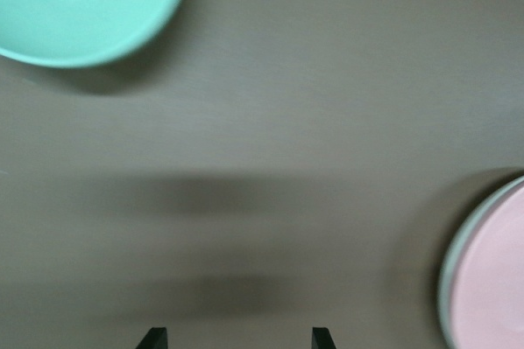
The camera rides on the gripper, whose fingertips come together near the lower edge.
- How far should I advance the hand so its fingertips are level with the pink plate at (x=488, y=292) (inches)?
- 5.3 in forward.
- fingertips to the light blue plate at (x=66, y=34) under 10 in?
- yep
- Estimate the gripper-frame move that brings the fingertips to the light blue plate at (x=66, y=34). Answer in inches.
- It's 4.1 in left, 6.5 in up and 1.9 in forward.
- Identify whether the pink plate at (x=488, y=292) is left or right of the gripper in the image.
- That's right.
